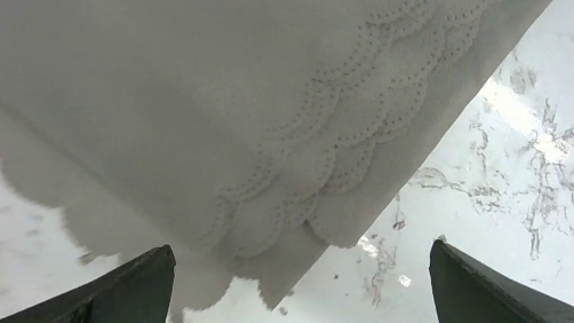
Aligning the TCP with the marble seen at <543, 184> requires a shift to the right.
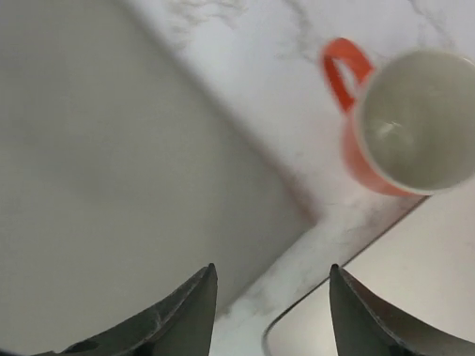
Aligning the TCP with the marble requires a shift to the left.
